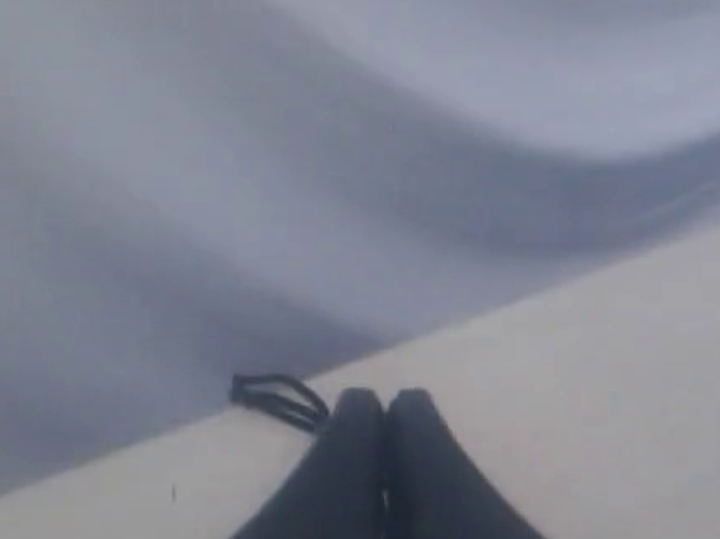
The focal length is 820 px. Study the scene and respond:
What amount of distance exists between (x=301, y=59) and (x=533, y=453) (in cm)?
34.1

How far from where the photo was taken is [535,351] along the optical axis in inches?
28.08

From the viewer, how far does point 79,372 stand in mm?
679

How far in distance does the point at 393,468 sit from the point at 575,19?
675 millimetres

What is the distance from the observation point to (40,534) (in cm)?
62.4

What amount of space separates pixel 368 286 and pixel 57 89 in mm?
309

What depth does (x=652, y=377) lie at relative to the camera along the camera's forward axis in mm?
652

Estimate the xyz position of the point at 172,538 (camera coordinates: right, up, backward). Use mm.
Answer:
(-132, -190, -596)

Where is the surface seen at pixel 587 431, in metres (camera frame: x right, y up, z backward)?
(0.167, -0.119, -0.605)

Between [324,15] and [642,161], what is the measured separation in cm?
36.7

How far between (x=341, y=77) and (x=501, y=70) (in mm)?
146

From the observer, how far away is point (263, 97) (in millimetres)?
631

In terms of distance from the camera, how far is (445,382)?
0.695 m

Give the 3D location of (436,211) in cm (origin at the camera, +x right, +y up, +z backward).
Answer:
(7.0, 5.3, -73.9)

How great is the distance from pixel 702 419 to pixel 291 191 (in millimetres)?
360

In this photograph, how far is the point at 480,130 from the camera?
70.9cm

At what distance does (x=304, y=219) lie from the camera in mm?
693

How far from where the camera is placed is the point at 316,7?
612mm
